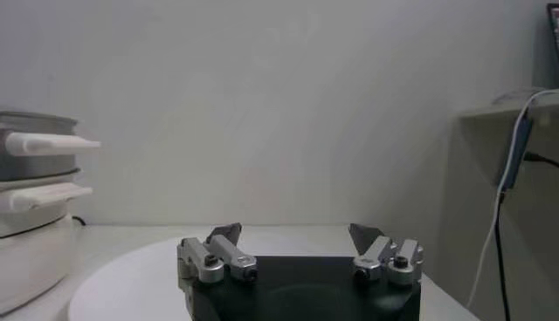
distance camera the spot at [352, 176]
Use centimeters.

~70.3 centimeters.

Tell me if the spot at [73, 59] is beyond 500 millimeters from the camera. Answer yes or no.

Yes.

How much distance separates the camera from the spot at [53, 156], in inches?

~13.6 inches.

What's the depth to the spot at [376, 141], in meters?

~0.703 meters.

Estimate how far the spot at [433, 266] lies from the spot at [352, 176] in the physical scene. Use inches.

~13.2 inches.

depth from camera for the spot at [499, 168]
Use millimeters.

~516 millimeters.

